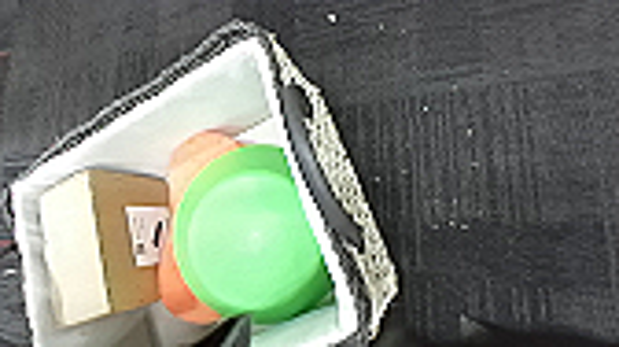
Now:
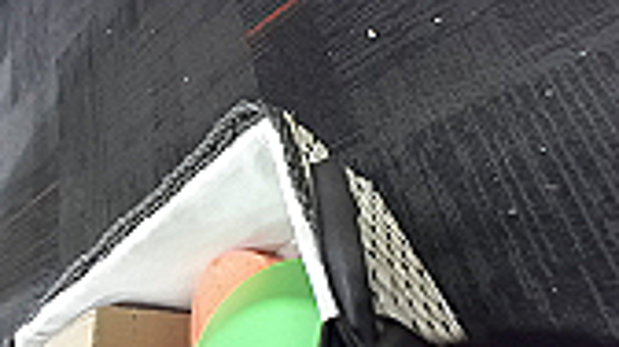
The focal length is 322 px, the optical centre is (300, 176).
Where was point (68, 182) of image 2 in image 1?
[21, 54]
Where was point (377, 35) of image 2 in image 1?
[336, 21]
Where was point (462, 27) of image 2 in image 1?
[393, 39]
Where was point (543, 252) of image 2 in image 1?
[384, 210]
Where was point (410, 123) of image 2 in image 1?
[336, 99]
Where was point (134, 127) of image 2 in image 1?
[104, 23]
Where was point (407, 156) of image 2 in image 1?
hidden
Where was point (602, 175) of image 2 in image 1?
[433, 171]
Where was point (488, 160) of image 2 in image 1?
[375, 142]
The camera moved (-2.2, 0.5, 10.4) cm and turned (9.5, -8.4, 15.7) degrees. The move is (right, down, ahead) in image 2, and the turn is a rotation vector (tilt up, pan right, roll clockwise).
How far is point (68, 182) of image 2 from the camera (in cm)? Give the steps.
Same point in image 1: (21, 54)
Lens distortion: small
Corrected for the turn = (21, 54) rotated by (-9.5, 8.4, -15.7) degrees = (88, 183)
Parallax in x = 88 - 68 = 20 px
Pixels from centre = 88 - 300 = -212 px
Depth = (focal length · move right - pixels from centre · move ahead) / parallax = (322 · (-2.2) - (-212) · 10.4) / 20 = (-708.4 - (-2204.8)) / 20 = 1496.4 / 20 = 74.8 cm
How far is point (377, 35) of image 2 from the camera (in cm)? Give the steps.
Same point in image 1: (336, 21)
Lens distortion: small
Corrected for the turn = (336, 21) rotated by (-9.5, 8.4, -15.7) degrees = (346, 70)
Parallax in y = 70 - 35 = 35 px
Pixels from centre = 70 - 176 = -106 px
Depth = (focal length · move down - pixels from centre · move ahead) / parallax = (322 · 0.5 - (-106) · 10.4) / 35 = (161 - (-1102.4)) / 35 = 1263.4 / 35 = 36.1 cm
